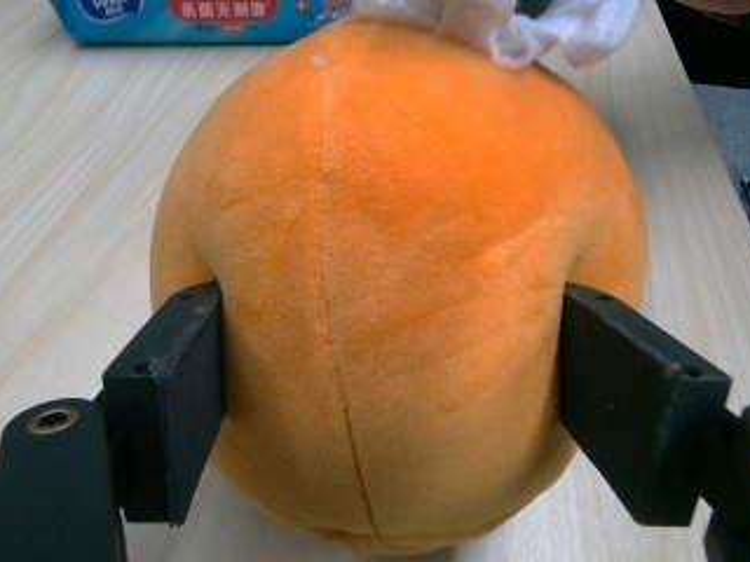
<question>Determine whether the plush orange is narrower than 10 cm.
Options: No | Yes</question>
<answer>Yes</answer>
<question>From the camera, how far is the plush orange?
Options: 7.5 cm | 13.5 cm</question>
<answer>7.5 cm</answer>
